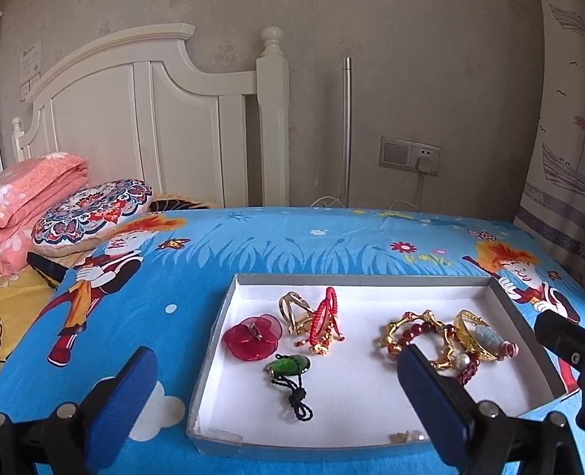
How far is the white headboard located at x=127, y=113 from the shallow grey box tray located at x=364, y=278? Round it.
around 97 centimeters
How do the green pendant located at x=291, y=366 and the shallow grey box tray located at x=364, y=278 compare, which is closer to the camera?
the green pendant
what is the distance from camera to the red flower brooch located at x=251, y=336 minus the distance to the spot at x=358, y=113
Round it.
around -53 centimeters
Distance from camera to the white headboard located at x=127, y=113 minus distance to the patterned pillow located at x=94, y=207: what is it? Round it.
around 25 centimeters
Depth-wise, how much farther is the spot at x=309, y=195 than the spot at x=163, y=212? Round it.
around 39 centimeters
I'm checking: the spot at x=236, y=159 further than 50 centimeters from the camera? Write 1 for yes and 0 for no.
1
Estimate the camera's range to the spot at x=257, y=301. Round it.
around 28 centimeters
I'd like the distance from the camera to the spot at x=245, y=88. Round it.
around 73 centimeters
